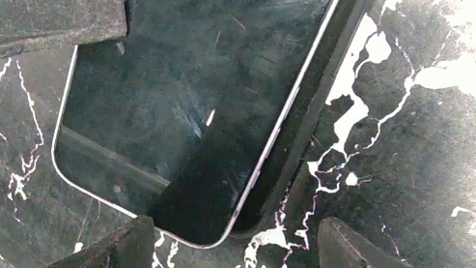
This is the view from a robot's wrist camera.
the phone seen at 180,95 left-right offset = 16 mm left.
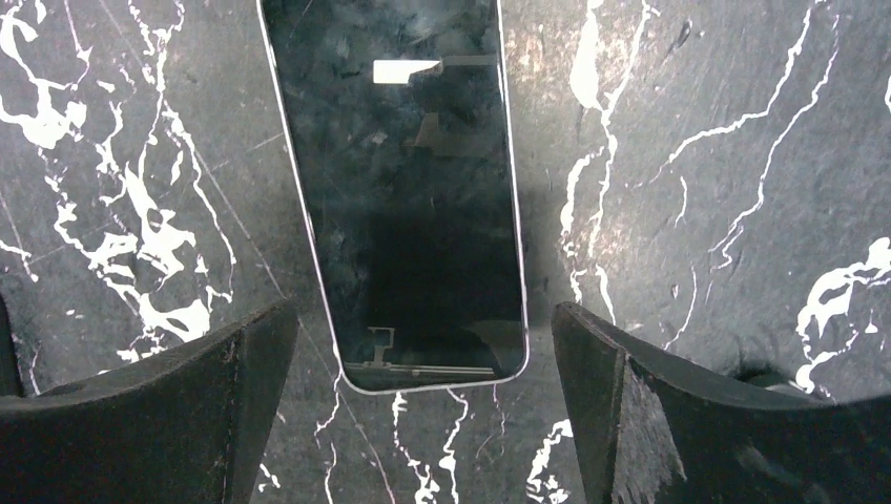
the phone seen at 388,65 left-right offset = 9 mm left.
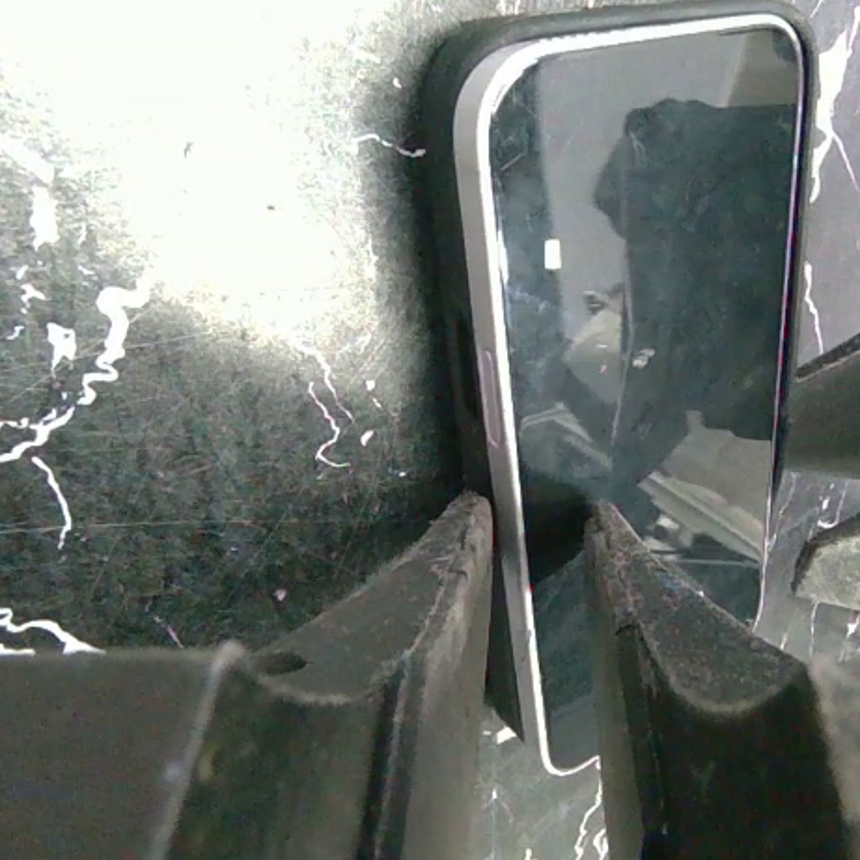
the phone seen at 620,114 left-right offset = 13 mm right.
